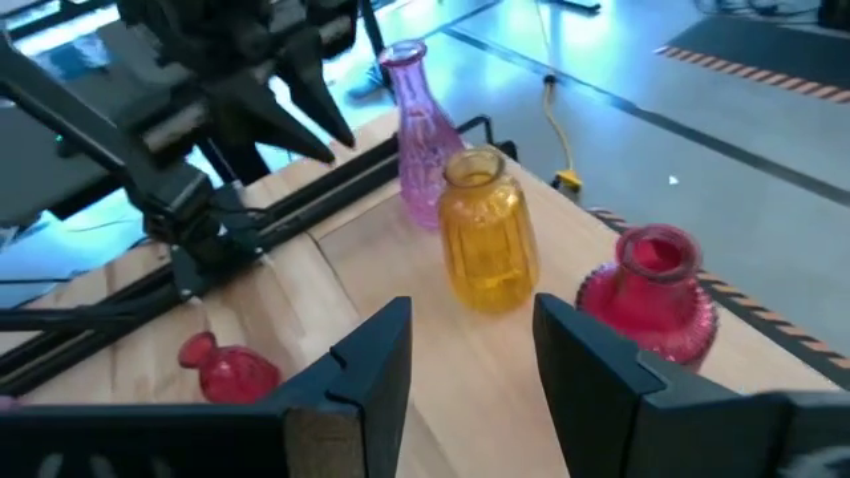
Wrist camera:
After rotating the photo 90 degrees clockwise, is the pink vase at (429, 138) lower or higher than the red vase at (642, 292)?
higher
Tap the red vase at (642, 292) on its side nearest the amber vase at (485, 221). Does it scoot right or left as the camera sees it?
right
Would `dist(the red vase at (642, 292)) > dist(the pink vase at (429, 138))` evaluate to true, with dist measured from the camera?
no
